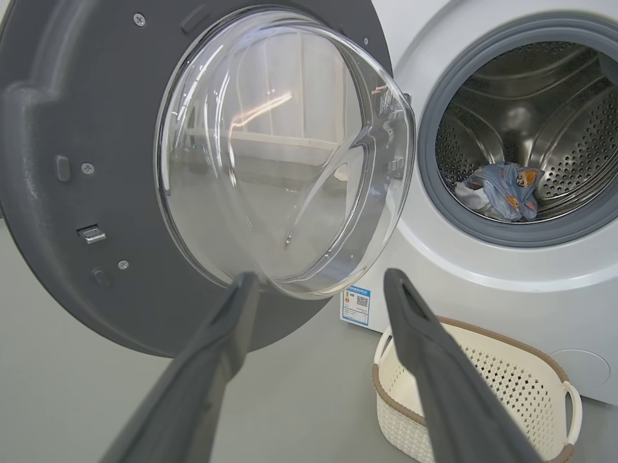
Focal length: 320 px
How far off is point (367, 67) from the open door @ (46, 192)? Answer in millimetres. 271
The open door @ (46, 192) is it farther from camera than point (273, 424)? Nope.
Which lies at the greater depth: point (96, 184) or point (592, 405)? point (592, 405)
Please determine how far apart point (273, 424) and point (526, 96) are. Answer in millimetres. 803
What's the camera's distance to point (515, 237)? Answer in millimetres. 481
